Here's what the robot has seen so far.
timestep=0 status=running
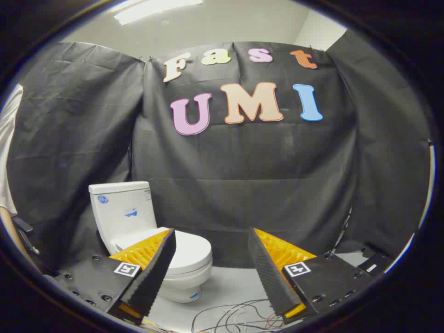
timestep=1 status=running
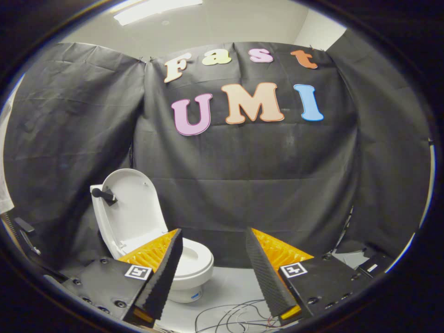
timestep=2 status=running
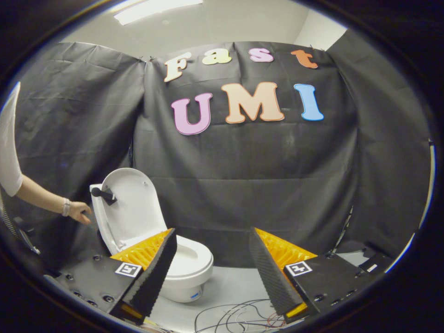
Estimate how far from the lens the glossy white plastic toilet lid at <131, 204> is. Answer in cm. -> 53.6 centimetres
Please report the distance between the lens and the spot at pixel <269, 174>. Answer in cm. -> 80.0 centimetres
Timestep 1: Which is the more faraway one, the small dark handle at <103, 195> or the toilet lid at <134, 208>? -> the toilet lid
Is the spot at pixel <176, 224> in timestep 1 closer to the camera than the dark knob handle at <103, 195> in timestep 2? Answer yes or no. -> no
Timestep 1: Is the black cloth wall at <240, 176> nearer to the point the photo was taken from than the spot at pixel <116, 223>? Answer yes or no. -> no
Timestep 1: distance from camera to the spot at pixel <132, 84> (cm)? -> 88.1 centimetres
